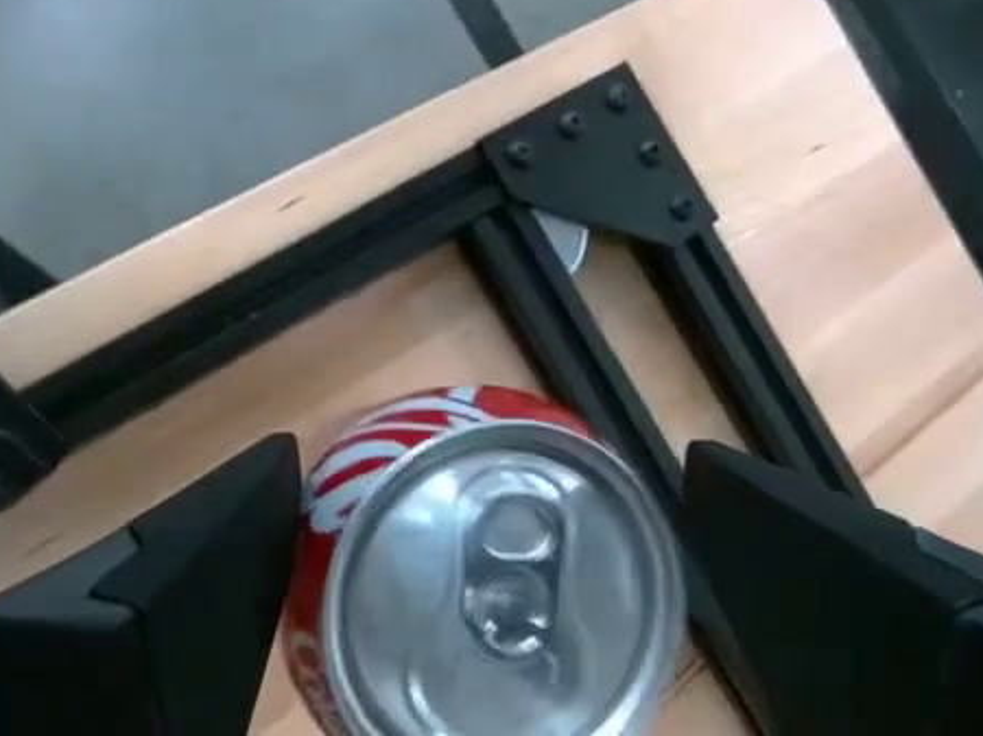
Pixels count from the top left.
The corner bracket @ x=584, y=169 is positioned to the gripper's right.
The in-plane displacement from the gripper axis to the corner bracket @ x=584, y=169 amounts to 3.5 centimetres right and 2.8 centimetres up.
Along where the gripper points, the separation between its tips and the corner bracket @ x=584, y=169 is 13.7 centimetres.
